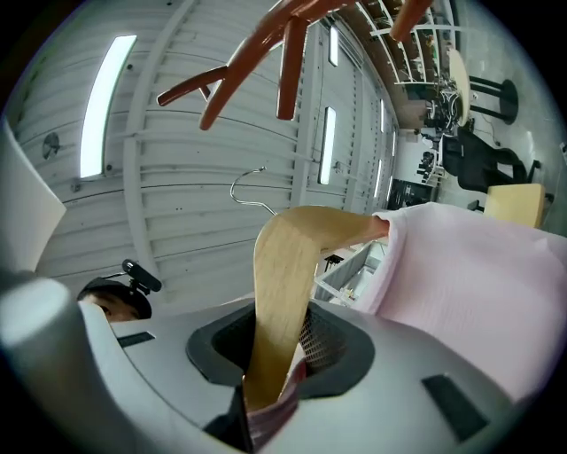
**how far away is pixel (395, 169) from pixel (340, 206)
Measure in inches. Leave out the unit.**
180.5

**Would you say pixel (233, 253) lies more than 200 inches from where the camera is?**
No.

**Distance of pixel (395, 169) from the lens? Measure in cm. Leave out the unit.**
478.6

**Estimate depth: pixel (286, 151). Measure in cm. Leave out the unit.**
172.6

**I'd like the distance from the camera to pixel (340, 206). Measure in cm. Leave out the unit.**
318.4

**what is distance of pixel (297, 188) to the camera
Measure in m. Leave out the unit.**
1.936

